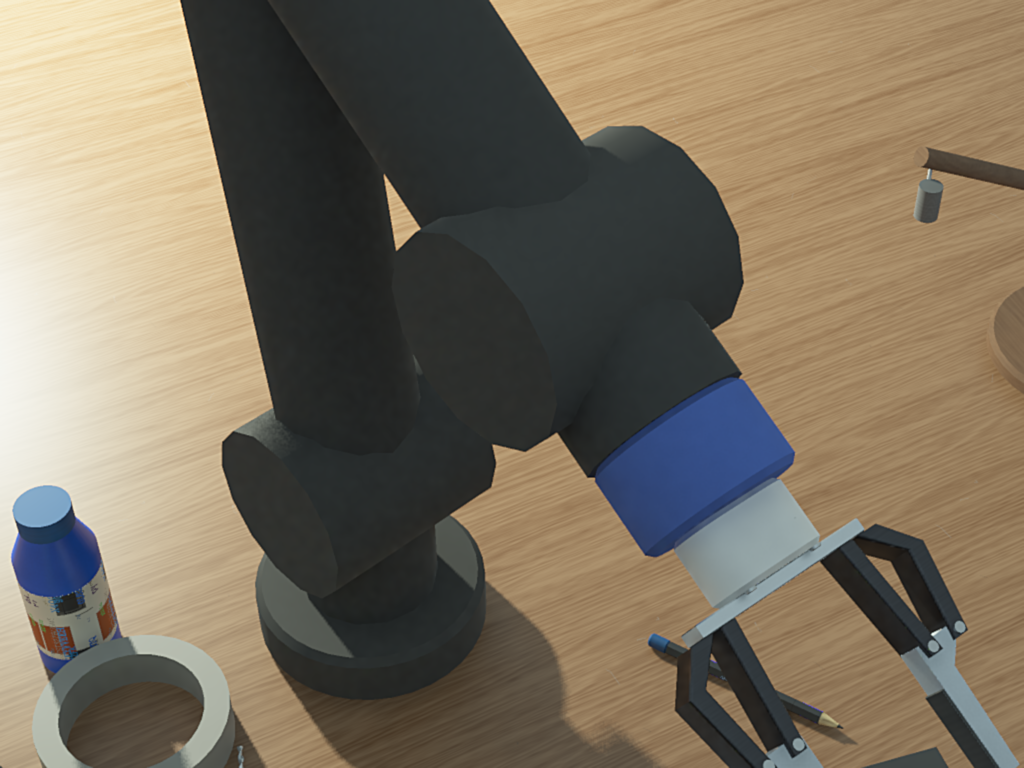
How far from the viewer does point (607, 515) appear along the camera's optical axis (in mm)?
1041

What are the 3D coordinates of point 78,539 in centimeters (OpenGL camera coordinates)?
(-22.6, -8.1, -90.8)

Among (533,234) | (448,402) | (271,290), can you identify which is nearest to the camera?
(533,234)

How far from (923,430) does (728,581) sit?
18.27 inches

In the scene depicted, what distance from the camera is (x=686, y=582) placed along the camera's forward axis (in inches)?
39.42

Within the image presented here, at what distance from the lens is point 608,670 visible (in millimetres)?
955

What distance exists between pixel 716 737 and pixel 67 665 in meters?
0.424

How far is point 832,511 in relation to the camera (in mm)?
1041

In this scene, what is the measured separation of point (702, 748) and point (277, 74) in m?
0.421

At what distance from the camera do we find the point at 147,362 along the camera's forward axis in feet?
3.767

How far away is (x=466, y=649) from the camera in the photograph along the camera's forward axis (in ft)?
3.131

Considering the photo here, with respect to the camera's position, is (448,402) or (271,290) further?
(271,290)

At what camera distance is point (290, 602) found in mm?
948

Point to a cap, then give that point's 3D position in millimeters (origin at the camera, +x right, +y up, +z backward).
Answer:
(928,200), at (235, 103, -980)

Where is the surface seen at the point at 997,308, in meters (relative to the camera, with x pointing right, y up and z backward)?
(0.323, 0.050, -1.157)

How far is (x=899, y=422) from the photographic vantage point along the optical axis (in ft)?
3.599

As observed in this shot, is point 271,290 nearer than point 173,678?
Yes

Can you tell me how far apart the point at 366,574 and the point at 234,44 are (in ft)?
1.007
